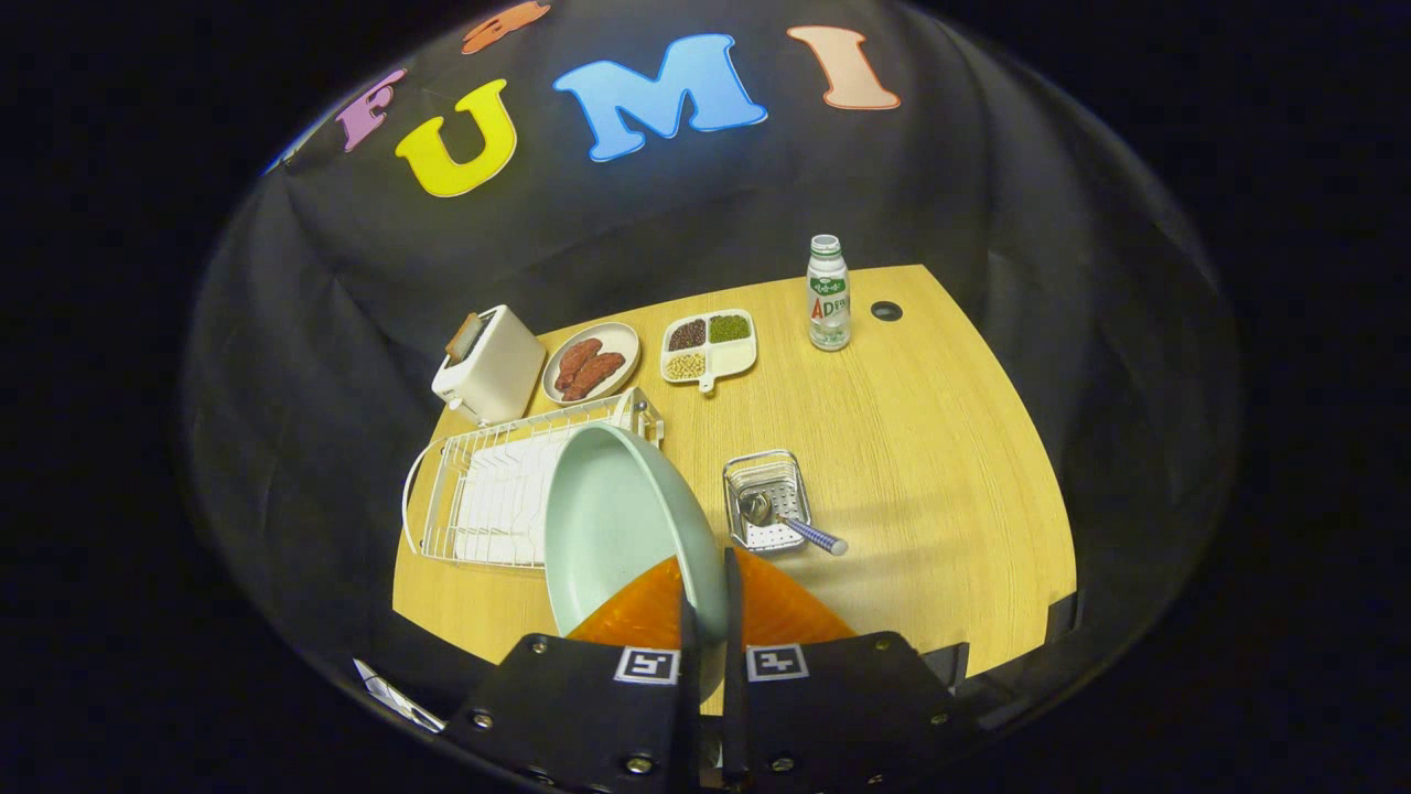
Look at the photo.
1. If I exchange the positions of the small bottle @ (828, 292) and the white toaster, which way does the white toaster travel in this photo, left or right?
Right.
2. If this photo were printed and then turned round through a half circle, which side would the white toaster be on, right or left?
Right.
